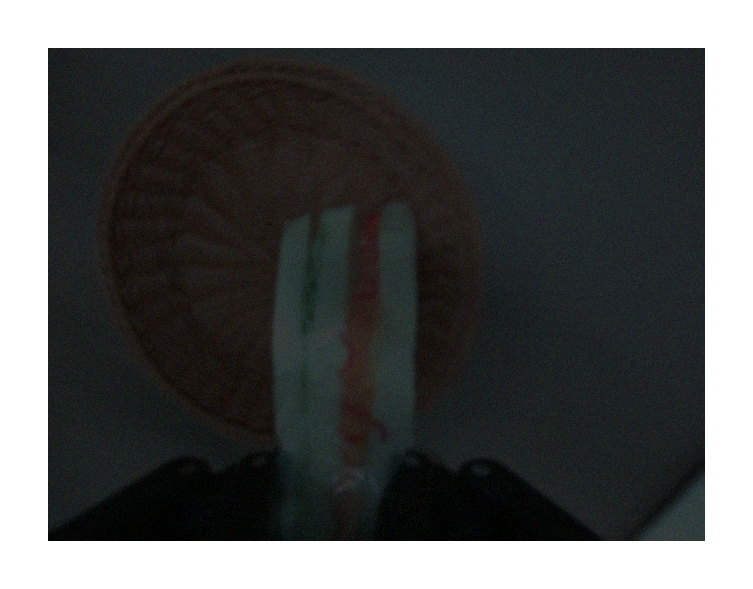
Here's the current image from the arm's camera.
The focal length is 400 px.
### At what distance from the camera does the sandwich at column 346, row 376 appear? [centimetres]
about 12.7 centimetres

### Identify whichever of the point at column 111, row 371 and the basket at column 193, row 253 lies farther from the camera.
the point at column 111, row 371

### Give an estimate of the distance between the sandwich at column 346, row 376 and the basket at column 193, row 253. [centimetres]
about 26.8 centimetres

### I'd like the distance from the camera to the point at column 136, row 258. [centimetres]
about 32.0 centimetres

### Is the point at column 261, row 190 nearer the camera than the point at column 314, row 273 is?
no

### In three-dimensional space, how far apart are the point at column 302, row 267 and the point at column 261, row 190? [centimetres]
about 19.3 centimetres

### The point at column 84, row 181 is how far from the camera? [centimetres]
about 34.6 centimetres

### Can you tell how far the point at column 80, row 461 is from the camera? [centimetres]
about 43.7 centimetres

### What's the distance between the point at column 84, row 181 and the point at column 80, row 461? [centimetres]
about 30.5 centimetres

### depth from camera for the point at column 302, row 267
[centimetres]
about 15.2 centimetres

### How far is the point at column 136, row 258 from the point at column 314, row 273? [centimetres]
about 24.2 centimetres

